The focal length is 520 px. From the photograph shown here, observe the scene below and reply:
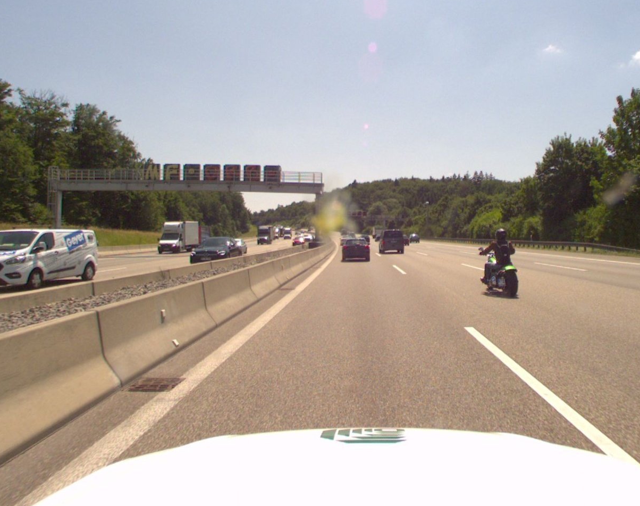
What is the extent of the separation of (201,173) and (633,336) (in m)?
44.6

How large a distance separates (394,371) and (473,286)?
9.81 metres

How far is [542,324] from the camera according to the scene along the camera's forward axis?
27.3ft

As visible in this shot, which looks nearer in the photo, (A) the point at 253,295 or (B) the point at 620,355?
(B) the point at 620,355

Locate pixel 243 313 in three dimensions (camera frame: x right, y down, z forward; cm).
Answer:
(-149, 119, 1058)

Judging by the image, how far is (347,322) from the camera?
358 inches

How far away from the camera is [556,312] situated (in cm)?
957

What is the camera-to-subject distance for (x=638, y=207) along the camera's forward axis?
40.6 metres

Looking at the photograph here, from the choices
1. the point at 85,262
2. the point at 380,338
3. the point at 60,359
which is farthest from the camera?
the point at 85,262

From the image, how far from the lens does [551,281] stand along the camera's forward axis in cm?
1567

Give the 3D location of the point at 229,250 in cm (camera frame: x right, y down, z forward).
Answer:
(-471, -16, 2795)

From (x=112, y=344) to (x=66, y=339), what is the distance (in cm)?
94

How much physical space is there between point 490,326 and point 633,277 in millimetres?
10983

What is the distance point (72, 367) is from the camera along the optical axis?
4.95 metres

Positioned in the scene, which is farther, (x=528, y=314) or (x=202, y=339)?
(x=528, y=314)

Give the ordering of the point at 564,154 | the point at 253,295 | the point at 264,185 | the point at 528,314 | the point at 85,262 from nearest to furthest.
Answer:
the point at 528,314, the point at 253,295, the point at 85,262, the point at 264,185, the point at 564,154

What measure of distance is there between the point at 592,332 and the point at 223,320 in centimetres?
609

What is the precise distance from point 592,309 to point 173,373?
7.90 metres

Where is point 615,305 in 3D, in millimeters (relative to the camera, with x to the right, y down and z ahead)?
(6069, 1051, 10166)

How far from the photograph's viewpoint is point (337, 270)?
23169 millimetres

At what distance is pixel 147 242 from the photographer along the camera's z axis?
241ft

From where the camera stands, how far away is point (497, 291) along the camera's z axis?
43.2 feet

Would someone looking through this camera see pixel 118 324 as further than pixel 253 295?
No
